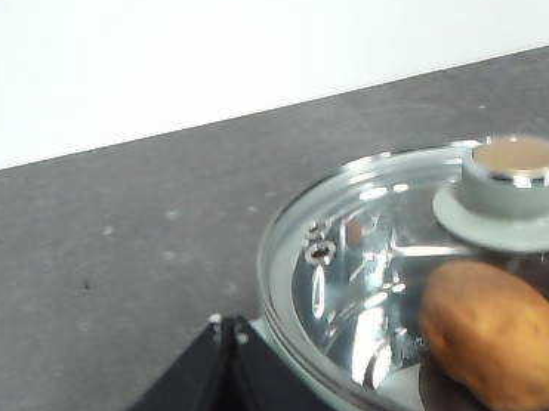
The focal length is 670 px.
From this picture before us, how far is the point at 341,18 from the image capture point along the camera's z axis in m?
0.841

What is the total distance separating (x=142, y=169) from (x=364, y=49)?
332 mm

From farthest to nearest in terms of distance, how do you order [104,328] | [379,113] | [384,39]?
[384,39] > [379,113] > [104,328]

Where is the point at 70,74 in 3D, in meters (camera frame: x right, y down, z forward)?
(-0.235, -0.151, 0.760)

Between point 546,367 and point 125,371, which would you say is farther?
point 125,371

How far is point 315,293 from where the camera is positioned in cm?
36.1

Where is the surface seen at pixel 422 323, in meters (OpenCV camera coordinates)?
(0.082, 0.065, 0.381)

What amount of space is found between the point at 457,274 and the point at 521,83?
1.751ft

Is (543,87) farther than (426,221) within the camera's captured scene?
Yes

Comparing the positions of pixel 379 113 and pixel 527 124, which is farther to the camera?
pixel 379 113

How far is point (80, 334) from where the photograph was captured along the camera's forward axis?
0.518 meters

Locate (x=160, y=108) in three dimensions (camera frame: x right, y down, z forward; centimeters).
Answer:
(-14.0, -11.9, 81.7)

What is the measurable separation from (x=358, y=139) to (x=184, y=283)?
11.50 inches

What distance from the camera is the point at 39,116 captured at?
0.770m

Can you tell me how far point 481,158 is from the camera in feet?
1.023

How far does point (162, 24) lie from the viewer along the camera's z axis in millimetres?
769

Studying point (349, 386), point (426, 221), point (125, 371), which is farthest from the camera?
point (125, 371)

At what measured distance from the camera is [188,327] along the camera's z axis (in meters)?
0.516

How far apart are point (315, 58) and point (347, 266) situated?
20.20 inches

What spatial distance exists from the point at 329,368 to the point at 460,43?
0.731 meters

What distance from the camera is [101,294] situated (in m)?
0.559

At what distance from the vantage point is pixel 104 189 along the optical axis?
2.347 ft

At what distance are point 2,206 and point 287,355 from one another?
1.674 feet
